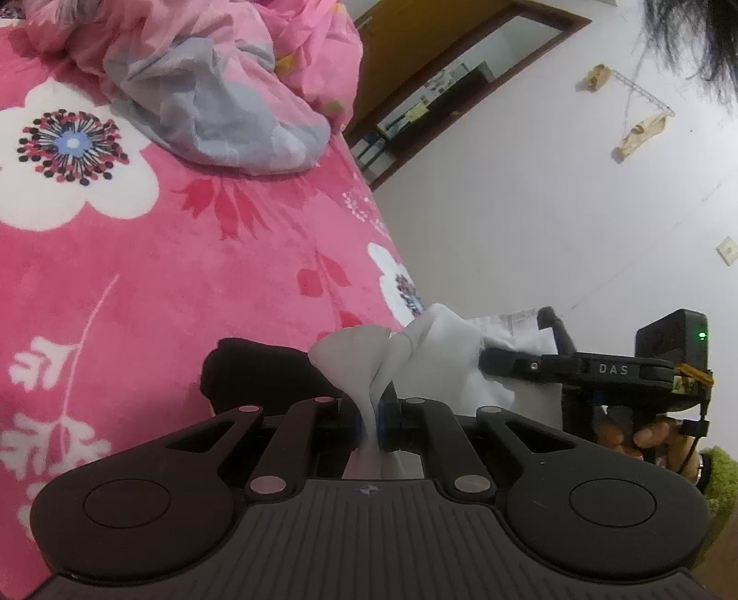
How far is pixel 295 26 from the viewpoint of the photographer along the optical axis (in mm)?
570

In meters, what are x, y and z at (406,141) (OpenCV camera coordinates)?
(0.321, -1.439, 2.807)

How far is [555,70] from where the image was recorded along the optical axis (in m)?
1.296

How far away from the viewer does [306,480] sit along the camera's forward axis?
0.198 feet

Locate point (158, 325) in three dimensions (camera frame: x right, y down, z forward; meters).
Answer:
(-0.157, 0.016, 0.220)

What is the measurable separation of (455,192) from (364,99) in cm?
116.6

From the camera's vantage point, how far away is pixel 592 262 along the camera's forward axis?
3.416ft

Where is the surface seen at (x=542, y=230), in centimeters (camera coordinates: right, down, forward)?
(67.8, -29.0, 121.0)

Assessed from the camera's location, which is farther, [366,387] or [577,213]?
[577,213]

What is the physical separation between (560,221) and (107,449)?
4.636ft

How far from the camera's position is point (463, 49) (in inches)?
77.66

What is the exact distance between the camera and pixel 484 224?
55.31 inches

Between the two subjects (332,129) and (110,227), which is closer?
(110,227)

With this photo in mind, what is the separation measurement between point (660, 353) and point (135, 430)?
383 millimetres

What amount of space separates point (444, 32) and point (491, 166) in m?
1.264

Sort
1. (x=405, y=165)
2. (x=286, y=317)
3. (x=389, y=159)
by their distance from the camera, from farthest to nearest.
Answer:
(x=389, y=159) → (x=405, y=165) → (x=286, y=317)

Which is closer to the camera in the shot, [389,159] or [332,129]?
[332,129]

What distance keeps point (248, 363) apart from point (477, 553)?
190 millimetres

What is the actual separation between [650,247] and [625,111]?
0.663 metres

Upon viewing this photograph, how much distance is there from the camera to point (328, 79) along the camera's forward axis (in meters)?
0.671

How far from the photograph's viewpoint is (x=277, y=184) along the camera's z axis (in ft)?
1.579

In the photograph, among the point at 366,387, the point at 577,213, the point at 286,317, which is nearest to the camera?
the point at 366,387

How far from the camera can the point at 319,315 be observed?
15.27 inches
